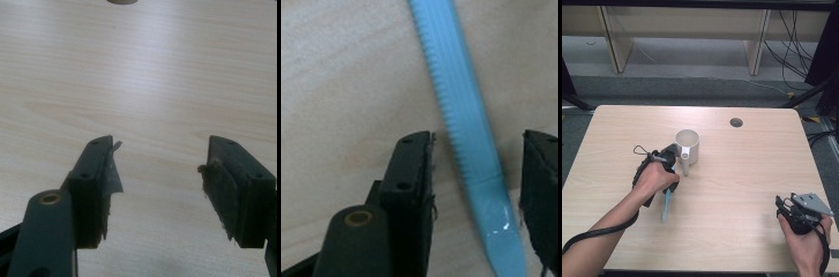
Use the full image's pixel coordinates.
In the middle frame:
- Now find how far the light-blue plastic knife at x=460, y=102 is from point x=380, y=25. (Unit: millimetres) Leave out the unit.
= 34
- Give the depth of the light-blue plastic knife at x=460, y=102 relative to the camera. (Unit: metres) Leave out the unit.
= 0.109
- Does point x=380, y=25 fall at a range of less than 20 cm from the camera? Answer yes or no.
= Yes
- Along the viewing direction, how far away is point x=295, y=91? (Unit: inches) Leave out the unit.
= 4.4
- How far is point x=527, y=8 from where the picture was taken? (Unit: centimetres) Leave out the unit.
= 10.5
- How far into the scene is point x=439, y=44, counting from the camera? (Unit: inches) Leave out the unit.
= 4.2
